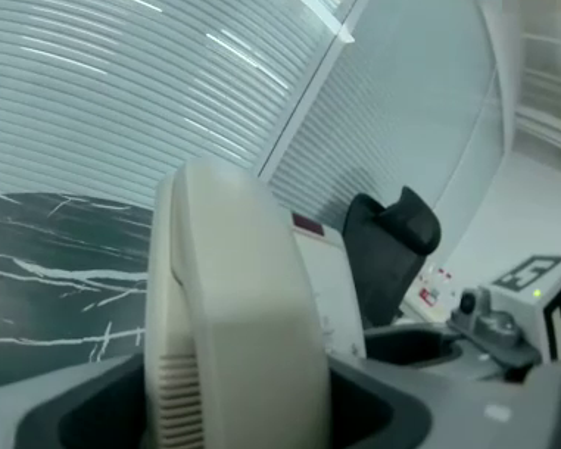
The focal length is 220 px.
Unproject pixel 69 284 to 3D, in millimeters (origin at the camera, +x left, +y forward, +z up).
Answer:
(245, 180, -69)

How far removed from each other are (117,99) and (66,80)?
0.120m

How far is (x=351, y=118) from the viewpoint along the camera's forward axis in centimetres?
74.1

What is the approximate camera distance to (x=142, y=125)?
1.400 ft

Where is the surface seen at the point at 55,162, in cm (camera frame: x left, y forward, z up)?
(47.9, 32.5, 15.8)

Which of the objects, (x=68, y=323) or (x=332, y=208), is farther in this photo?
(x=332, y=208)

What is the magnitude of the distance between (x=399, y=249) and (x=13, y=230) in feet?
3.847

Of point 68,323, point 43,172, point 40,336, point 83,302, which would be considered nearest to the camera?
point 40,336

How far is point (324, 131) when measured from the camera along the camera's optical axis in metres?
0.708

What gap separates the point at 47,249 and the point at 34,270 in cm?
4.8

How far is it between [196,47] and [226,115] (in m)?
0.179

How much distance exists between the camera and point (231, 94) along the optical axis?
1.706ft

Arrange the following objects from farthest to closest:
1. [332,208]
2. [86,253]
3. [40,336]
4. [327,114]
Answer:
[332,208]
[327,114]
[86,253]
[40,336]

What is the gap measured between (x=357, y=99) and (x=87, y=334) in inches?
35.40

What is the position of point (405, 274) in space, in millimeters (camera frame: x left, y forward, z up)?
(-584, 1002, -215)

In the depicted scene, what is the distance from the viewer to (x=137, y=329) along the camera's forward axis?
0.202m

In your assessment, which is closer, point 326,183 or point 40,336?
point 40,336

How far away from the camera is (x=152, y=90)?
41.0cm

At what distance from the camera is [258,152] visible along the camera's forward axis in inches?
24.25

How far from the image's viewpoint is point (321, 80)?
0.598 meters

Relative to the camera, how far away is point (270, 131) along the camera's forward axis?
0.611 metres

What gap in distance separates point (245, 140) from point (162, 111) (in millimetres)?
226

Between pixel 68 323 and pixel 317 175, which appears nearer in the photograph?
pixel 68 323
